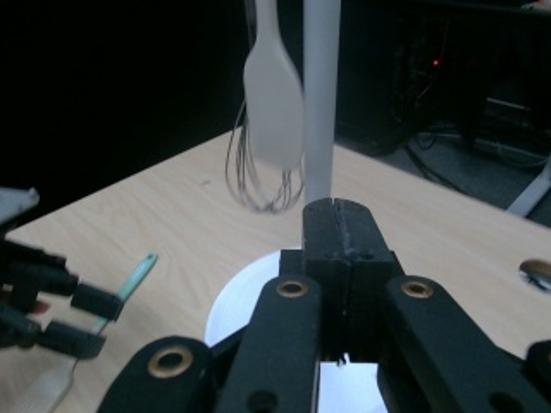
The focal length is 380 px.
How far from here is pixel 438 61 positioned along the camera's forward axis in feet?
6.191

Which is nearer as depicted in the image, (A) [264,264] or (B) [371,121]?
(A) [264,264]

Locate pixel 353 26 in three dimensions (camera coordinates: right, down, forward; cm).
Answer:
(34.3, -78.6, 160.8)

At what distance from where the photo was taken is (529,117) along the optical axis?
1895 millimetres

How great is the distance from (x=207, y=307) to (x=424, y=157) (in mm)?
1618

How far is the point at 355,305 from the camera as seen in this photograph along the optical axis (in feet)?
0.256

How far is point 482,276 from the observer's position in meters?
0.394

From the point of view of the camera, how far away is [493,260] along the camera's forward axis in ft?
1.344

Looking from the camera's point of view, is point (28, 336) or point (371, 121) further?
point (371, 121)

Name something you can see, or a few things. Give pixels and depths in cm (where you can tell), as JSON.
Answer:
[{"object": "brown-handled whisk", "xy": [259, 184], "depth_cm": 56.5}, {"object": "teal-handled utensil", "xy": [136, 272], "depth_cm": 43.6}, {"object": "pale spatula", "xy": [272, 104]}]

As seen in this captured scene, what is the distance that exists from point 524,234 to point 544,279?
2.61 inches

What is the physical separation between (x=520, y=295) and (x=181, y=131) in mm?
1293

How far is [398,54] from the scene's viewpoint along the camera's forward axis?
1647mm

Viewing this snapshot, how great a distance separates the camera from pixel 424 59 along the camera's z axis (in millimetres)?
1833

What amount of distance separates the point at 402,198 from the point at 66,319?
0.428 meters

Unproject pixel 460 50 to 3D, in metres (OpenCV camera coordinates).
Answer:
(0.920, -0.775, 1.789)

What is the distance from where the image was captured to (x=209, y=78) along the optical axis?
1428 mm

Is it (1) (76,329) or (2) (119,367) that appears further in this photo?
(2) (119,367)
